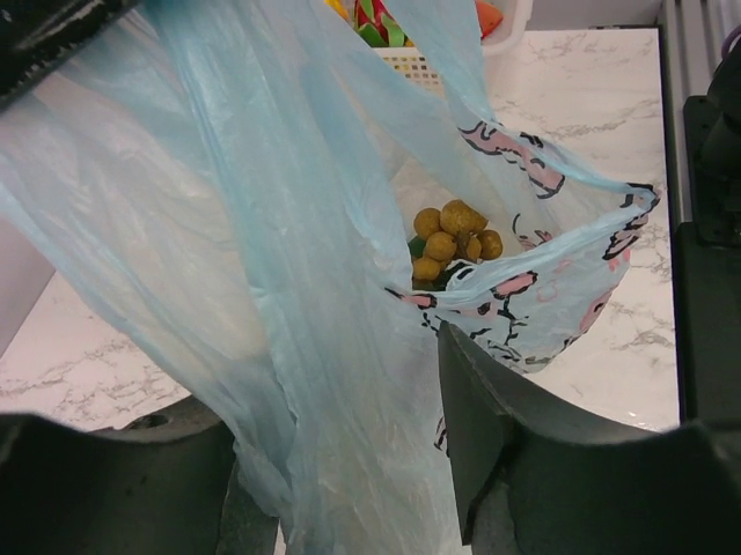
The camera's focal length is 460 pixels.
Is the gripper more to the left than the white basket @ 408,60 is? yes
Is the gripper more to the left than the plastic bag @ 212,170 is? no
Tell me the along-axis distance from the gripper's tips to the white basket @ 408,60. about 42.1 cm
